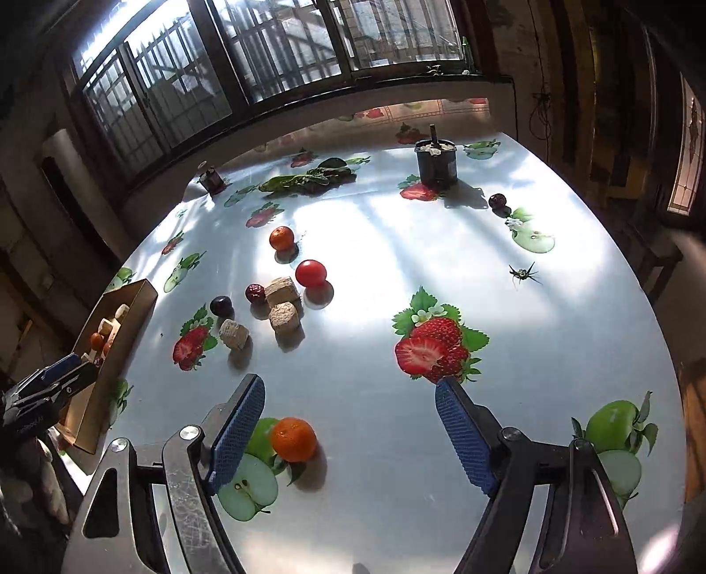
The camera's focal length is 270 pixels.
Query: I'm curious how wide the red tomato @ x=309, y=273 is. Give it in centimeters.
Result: 3.2
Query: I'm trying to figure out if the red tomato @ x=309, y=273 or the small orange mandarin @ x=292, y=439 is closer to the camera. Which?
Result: small orange mandarin
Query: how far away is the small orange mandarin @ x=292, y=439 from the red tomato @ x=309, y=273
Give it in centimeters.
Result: 16.1
